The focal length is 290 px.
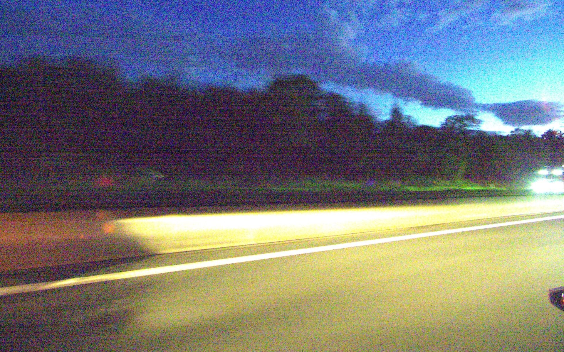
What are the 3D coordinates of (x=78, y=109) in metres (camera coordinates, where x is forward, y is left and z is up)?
(23.52, 16.73, 5.36)

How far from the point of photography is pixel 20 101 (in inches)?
878

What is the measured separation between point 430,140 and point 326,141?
96.7ft

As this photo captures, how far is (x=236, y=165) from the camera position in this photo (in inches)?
1212

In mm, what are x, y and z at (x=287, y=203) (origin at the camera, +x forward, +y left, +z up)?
(7327, -76, -627)

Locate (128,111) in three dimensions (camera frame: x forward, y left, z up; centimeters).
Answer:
(2644, 1426, 588)

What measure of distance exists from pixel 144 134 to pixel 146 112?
3.91 m

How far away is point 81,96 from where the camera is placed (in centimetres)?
2759

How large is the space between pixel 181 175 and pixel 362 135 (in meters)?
29.8

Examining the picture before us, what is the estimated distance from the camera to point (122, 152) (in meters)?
26.3

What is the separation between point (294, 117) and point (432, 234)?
28223mm

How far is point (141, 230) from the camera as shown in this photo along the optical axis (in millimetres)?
5561

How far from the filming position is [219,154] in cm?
3048

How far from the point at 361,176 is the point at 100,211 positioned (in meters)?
38.2

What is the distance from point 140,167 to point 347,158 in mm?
24640

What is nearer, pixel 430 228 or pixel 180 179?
pixel 430 228

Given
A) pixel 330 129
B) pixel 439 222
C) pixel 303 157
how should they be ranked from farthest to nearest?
pixel 330 129, pixel 303 157, pixel 439 222

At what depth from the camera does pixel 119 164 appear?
25.8m

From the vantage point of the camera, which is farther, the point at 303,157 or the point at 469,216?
the point at 303,157

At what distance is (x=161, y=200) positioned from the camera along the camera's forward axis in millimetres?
6343

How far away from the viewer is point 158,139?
88.0 ft

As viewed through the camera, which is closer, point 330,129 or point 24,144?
point 24,144

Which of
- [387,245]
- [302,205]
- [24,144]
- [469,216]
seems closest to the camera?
[387,245]
